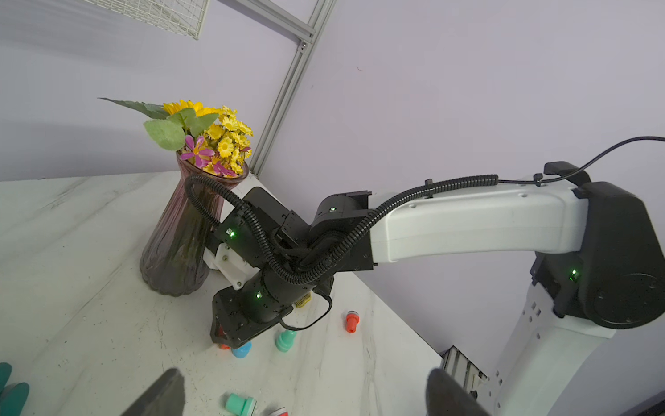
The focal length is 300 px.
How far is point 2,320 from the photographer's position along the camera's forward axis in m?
0.305

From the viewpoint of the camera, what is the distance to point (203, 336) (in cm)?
42.3

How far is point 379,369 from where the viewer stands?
1.861ft

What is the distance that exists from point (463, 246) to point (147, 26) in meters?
0.586

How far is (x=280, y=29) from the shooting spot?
0.735 metres

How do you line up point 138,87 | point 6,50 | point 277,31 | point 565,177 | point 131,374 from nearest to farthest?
point 565,177 → point 131,374 → point 6,50 → point 138,87 → point 277,31

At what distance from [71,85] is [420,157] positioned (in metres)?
0.687

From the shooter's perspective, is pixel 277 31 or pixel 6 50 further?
pixel 277 31

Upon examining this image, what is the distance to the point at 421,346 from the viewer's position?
0.691 metres

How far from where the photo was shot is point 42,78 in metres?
0.422

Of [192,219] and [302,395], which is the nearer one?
[192,219]

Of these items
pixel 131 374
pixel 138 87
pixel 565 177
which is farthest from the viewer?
pixel 138 87

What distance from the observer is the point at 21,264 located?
0.358 metres

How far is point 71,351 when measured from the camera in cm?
31.9

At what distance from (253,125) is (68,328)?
64.2 cm

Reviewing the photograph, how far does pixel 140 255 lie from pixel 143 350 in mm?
158

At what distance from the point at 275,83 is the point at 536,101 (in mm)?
606

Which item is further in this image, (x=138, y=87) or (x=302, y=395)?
(x=138, y=87)

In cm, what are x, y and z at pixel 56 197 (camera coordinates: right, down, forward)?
(-45.8, -1.7, 46.1)

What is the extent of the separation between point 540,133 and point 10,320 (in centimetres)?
86.3

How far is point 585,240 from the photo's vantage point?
10.96 inches

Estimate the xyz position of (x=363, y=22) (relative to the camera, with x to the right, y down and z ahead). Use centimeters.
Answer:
(7.0, -41.9, 74.8)

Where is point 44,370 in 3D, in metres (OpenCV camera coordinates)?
(-0.310, 0.163, 0.295)
